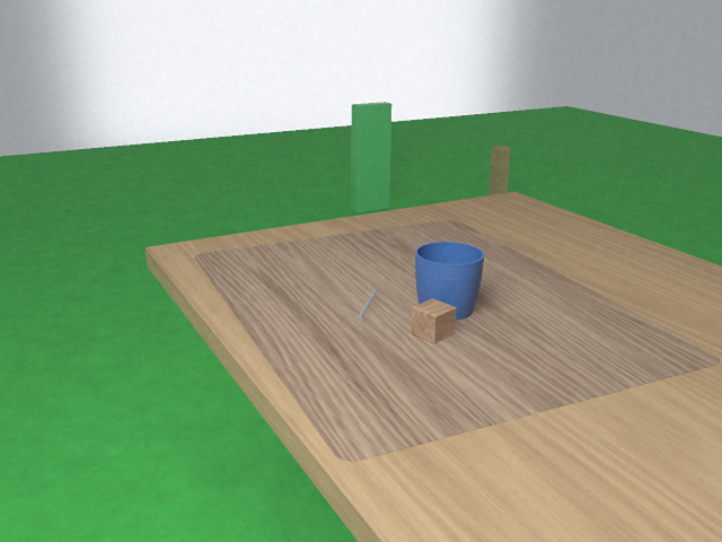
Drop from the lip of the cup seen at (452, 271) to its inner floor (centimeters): 6
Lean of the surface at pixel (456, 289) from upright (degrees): 5
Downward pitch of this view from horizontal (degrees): 21
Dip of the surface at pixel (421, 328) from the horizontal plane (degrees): 90
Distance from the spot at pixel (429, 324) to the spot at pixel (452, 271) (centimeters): 7
